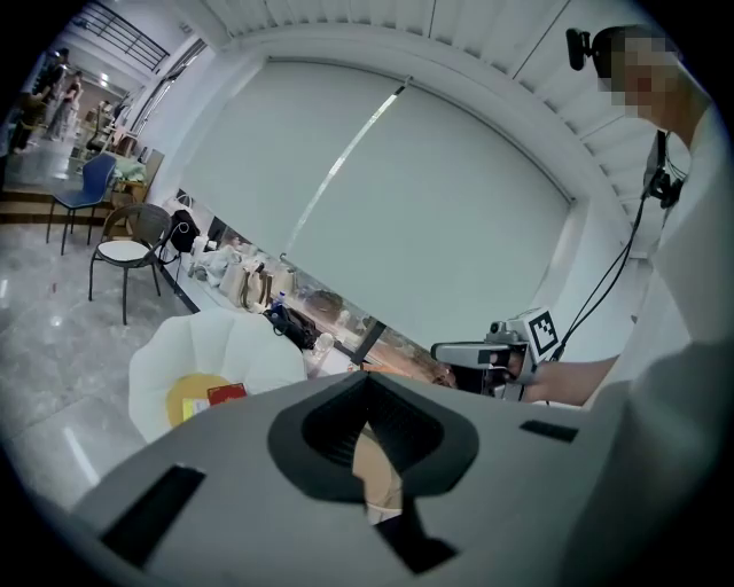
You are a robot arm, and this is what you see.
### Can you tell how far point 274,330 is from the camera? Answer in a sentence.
I'd say 77.6 cm.

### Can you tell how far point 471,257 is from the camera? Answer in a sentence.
I'd say 104.9 cm.

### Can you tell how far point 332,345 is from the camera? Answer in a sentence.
I'd say 102.3 cm.

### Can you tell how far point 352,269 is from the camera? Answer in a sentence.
I'd say 109.5 cm.

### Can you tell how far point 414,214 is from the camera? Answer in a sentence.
I'd say 103.8 cm.

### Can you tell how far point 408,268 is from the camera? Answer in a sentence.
I'd say 107.7 cm.

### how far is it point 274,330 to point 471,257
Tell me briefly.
About 126.1 cm.

